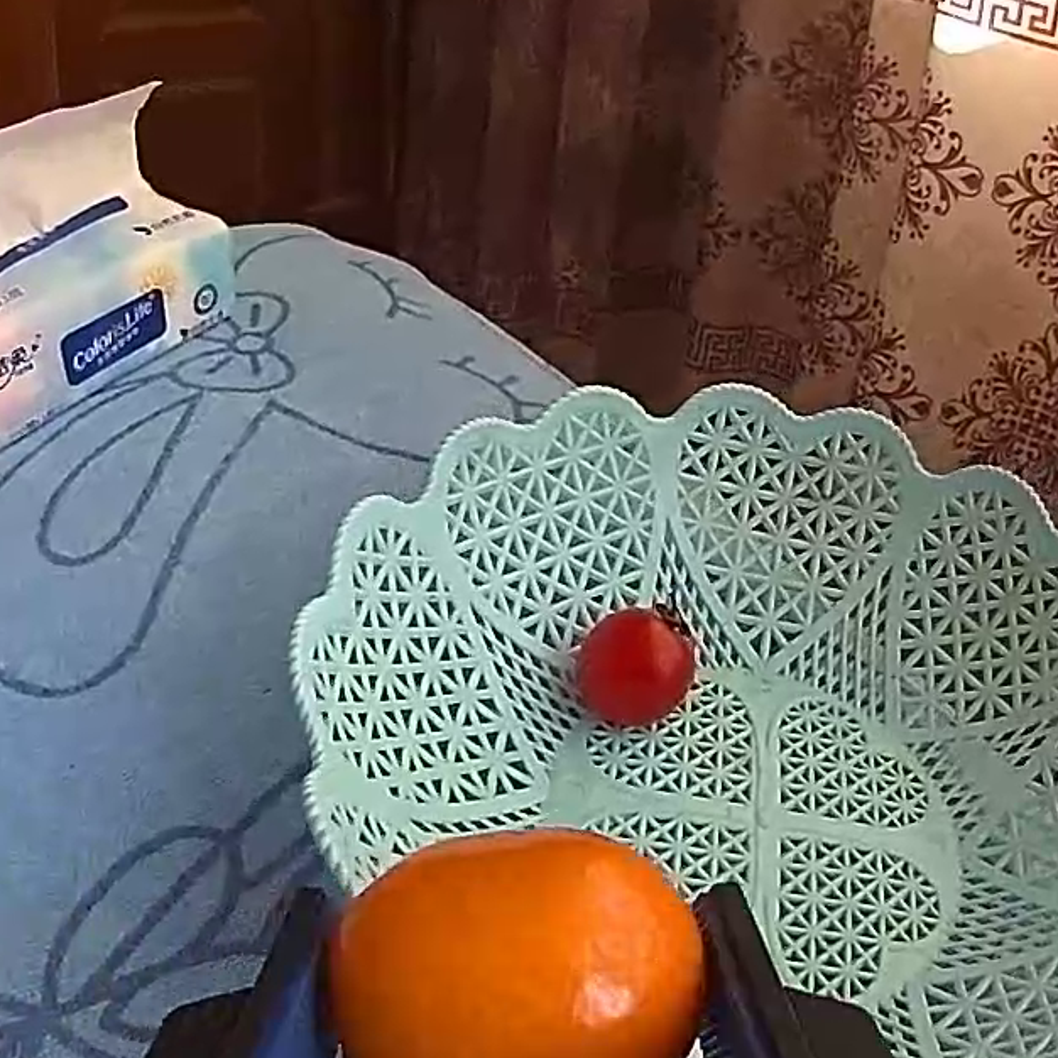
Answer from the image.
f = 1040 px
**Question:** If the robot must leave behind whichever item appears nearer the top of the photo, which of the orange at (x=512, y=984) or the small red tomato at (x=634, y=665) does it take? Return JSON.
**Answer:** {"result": "the orange"}

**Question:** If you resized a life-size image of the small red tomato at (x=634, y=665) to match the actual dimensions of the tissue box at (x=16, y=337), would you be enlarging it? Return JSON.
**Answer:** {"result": "yes"}

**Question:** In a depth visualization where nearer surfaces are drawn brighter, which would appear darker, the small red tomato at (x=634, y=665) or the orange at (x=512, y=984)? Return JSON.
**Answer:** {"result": "the small red tomato"}

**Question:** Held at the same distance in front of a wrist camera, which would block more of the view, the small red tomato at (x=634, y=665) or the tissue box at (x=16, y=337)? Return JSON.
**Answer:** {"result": "the tissue box"}

